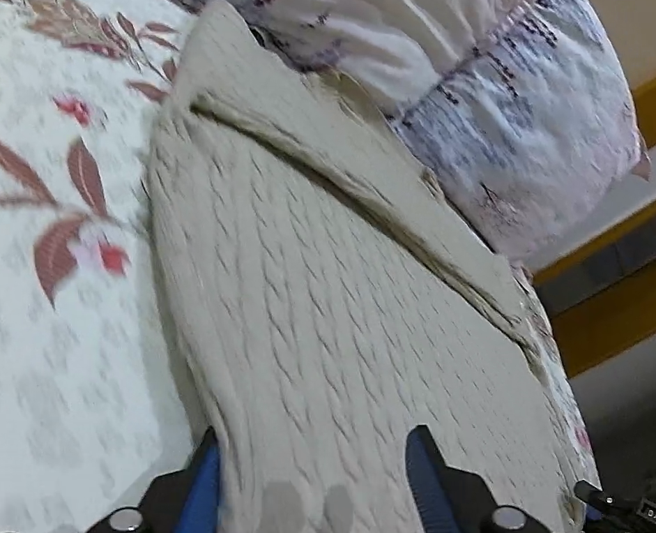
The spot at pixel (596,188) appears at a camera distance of 25 inches.
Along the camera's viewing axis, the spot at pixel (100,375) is 4 inches out.
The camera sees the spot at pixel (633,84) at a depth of 23 inches.
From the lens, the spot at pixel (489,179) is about 23 inches away.
